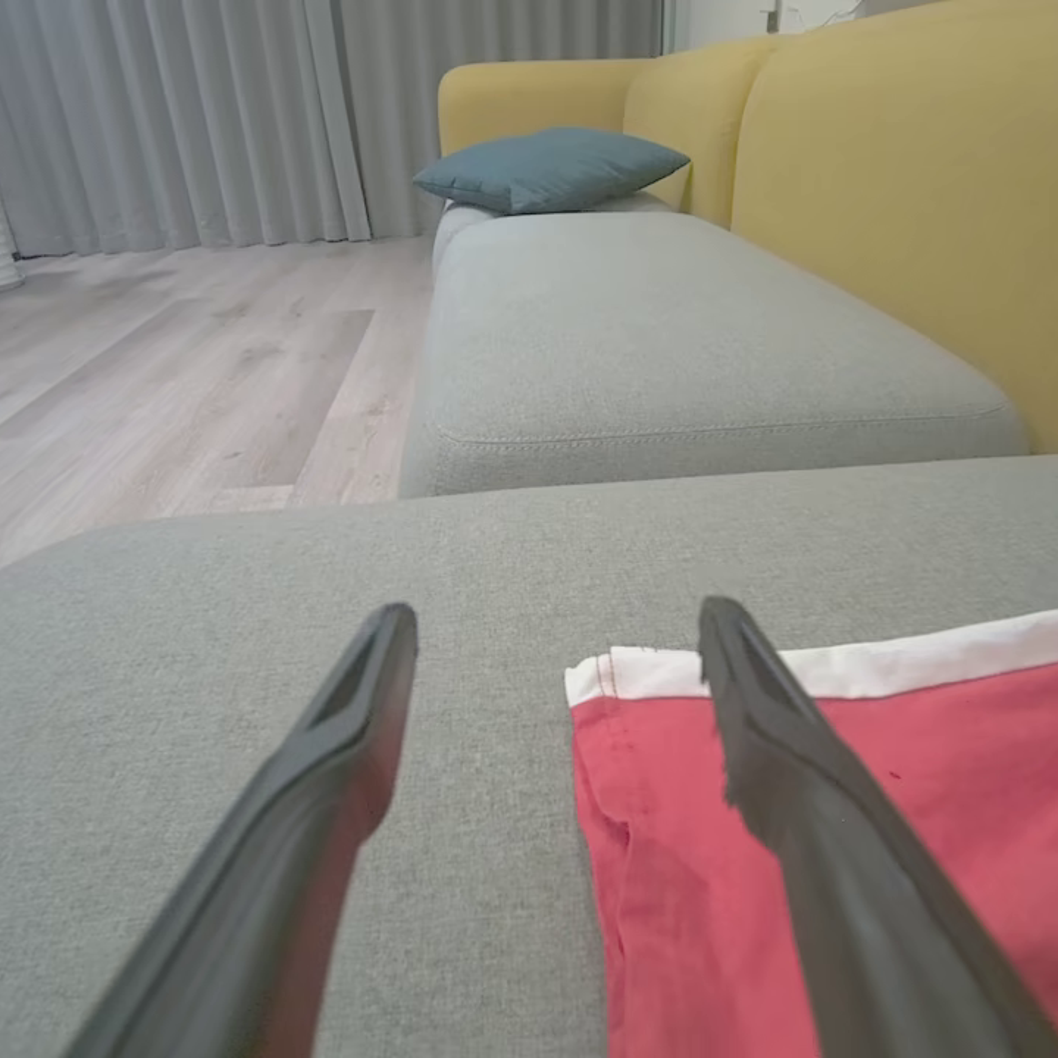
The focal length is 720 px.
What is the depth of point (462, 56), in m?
3.12
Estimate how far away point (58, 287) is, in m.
2.75
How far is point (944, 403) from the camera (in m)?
0.62
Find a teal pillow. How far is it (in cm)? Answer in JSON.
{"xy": [557, 171], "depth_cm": 152.3}
